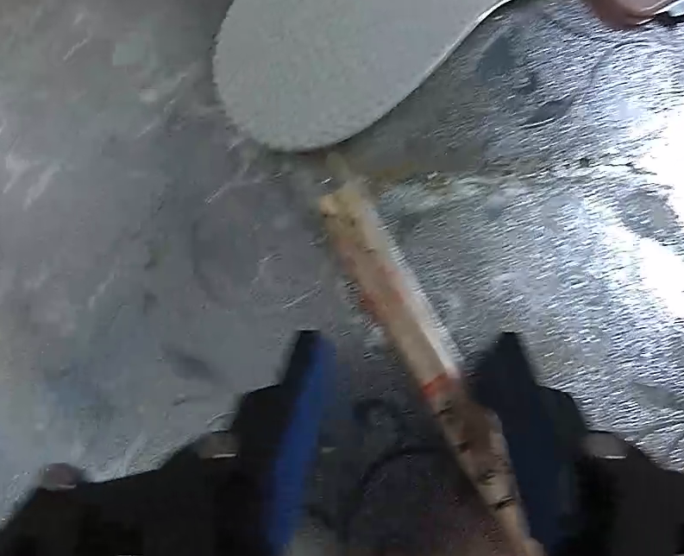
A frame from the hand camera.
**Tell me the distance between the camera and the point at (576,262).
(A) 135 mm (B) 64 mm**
A

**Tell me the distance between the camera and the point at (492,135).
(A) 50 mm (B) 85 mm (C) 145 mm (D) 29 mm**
C

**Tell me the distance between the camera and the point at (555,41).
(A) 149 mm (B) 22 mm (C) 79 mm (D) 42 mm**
A

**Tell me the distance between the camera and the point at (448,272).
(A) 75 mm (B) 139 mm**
B

